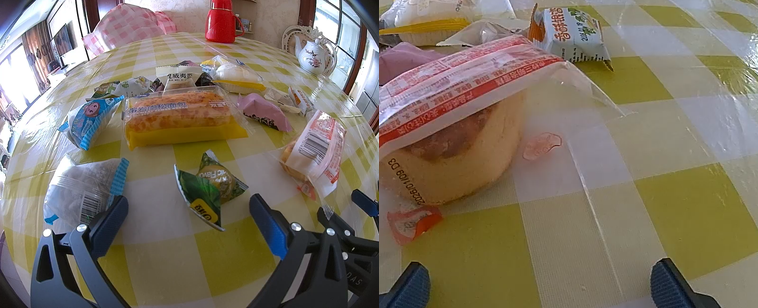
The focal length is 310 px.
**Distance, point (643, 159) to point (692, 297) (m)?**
0.086 metres

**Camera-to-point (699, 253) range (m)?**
0.124 metres

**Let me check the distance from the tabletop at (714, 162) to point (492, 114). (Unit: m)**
0.121 metres

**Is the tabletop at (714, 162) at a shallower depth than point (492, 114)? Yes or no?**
no

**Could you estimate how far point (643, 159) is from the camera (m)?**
0.159 metres

